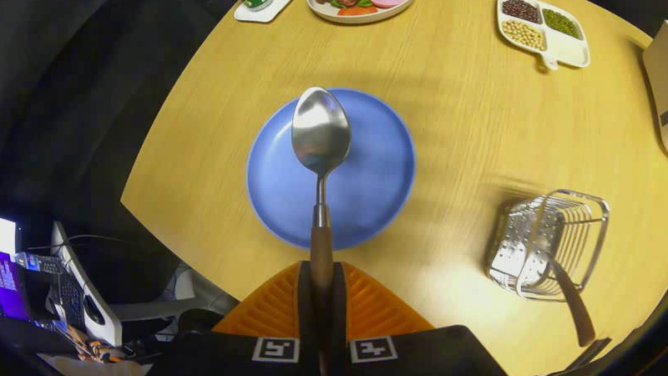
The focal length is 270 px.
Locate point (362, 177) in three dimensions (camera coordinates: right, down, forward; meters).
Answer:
(0.032, -0.013, 0.306)

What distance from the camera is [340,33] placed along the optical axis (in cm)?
37.4

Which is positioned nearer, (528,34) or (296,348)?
(296,348)

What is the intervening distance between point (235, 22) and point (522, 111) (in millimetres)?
588

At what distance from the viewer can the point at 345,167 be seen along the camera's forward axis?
31.6 cm

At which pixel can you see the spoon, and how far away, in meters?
(321, 165), 0.171 meters

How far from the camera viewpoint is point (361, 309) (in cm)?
10.0

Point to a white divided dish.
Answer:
(542, 31)

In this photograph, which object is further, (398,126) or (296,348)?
(398,126)

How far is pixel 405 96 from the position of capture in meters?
0.319

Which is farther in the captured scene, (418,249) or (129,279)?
(129,279)

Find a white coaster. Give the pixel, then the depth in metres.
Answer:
(268, 4), 0.442 metres

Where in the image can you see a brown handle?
(573, 302)

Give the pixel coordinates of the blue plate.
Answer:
(368, 181)

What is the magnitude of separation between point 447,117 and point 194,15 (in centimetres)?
91.1

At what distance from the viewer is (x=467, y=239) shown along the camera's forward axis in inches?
10.18

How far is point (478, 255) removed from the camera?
0.250 metres

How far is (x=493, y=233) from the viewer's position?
250 millimetres

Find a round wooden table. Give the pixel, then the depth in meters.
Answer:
[452,98], 0.299 meters

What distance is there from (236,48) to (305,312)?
0.533 m

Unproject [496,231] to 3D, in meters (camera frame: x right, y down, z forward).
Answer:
(0.170, 0.057, 0.249)

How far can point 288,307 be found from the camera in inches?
3.95

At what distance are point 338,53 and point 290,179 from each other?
0.230 metres
